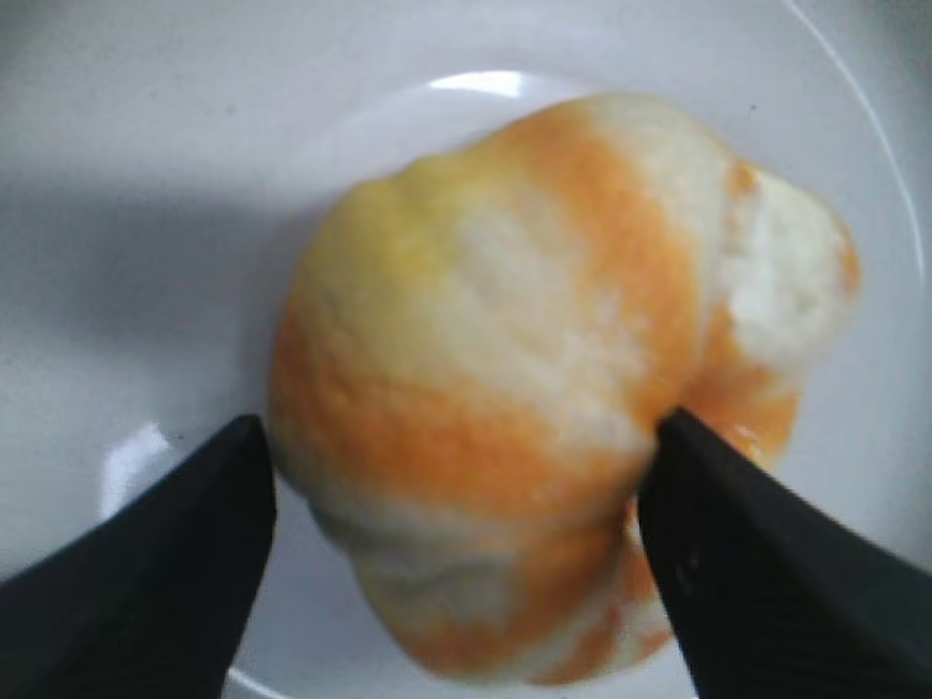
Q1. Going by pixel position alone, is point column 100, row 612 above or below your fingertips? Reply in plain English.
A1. In the picture, point column 100, row 612 is below the fingertips.

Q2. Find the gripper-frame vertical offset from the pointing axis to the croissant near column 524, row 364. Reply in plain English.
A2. Relative to where the jaws point in the wrist view, the croissant near column 524, row 364 is 2.8 cm up.

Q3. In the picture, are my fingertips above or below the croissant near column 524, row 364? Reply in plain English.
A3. The fingertips appear below the croissant near column 524, row 364 in the picture.

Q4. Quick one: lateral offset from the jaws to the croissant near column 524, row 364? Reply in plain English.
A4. Measured sideways from the fingers, the position of the croissant near column 524, row 364 is 0.8 cm to the right.

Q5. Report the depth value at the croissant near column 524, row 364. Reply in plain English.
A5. Along the camera's viewing axis, the croissant near column 524, row 364 is 9.7 cm out.

